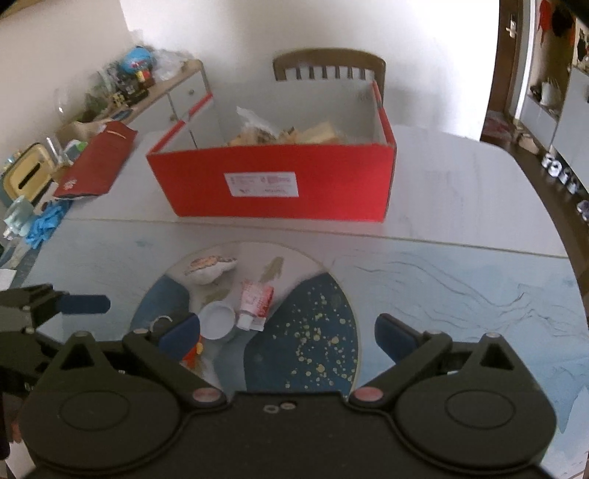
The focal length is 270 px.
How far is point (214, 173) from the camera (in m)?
0.286
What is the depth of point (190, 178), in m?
0.297
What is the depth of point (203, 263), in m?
0.256
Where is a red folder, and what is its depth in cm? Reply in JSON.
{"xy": [97, 162], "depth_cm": 46.8}
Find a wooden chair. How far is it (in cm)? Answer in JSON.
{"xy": [329, 58], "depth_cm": 86.9}
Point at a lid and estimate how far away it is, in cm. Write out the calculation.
Position in the image: (216, 318)
Endpoints: (214, 301), (220, 339)
Size in the image = √((220 - 214)² + (339 - 301)²) = 38 px
Real size ≈ 3.7 cm
Distance from the camera = focal length × real size / size in the image = 270 × 3.7 / 38 = 26.3 cm
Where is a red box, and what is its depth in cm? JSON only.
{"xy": [279, 180], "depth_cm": 28.0}
